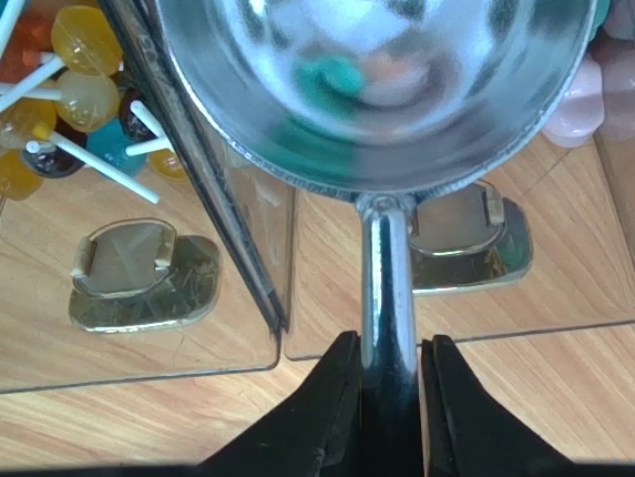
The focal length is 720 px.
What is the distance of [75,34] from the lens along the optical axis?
155mm

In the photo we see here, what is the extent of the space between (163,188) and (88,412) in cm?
18.3

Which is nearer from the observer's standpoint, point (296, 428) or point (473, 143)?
point (296, 428)

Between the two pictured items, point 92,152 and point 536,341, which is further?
point 536,341

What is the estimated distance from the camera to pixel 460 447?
0.261 feet

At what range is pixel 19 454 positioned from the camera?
0.376m

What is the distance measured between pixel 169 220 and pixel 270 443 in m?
0.111

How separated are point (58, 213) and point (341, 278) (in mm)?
94

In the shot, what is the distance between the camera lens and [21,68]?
162 millimetres

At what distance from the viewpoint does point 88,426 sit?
34.9 centimetres

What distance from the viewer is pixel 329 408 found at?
0.095 metres

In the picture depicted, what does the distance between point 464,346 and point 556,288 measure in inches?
2.00

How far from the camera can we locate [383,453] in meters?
0.098

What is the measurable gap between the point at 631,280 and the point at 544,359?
0.063 metres

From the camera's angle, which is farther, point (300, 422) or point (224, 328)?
point (224, 328)

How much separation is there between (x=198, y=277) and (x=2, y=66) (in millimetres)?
62

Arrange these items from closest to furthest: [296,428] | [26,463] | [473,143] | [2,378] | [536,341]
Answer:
[296,428], [473,143], [2,378], [536,341], [26,463]

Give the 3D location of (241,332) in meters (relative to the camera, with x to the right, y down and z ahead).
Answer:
(-0.017, 0.022, 0.172)

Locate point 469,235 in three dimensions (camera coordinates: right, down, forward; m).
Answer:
(0.038, -0.001, 0.173)

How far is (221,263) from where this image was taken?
0.180 metres

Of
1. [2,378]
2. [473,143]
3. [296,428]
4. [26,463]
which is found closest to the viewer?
[296,428]

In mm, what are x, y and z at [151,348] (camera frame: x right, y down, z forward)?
(-39, 26, 174)

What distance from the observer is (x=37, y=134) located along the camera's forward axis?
0.171m
